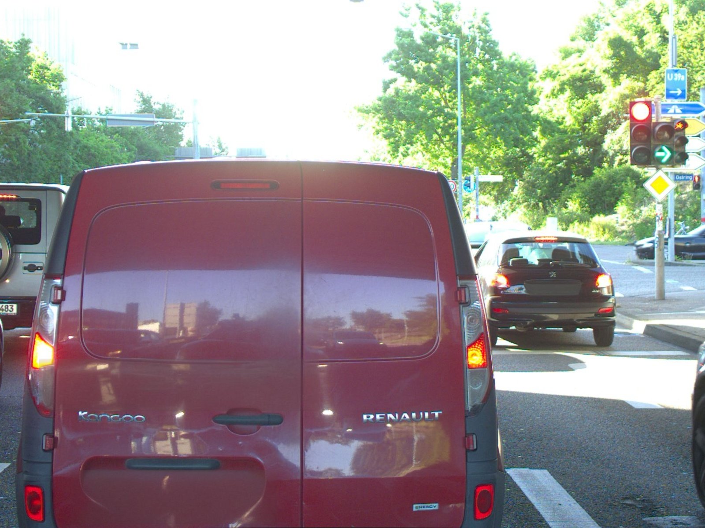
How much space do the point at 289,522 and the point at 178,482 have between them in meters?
0.40

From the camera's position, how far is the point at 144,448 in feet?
16.7

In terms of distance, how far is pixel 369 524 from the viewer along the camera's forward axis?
200 inches

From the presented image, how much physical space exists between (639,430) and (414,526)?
6.68 metres

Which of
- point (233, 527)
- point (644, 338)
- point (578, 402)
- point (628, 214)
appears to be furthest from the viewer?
point (628, 214)

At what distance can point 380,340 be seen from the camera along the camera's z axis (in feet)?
16.7

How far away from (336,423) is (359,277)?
0.50 meters

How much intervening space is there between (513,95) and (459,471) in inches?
2642

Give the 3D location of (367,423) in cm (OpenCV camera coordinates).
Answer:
(5, 53, 507)

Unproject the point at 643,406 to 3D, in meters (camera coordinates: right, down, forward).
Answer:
(2.49, 1.21, 13.02)

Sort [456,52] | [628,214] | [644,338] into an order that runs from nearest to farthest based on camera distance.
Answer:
[644,338] < [456,52] < [628,214]

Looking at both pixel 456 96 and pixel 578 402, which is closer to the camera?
pixel 578 402

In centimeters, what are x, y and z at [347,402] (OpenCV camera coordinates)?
(-2, 46, 508)

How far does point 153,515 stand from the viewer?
5057 mm

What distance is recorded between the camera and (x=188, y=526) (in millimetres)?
5052

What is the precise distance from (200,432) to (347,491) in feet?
1.75

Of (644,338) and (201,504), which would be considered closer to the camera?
(201,504)

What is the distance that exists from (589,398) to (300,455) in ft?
28.7

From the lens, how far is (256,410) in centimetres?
505

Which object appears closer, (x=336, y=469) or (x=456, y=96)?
(x=336, y=469)

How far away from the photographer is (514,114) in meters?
70.4

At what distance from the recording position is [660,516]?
817cm

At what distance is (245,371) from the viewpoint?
5.04m
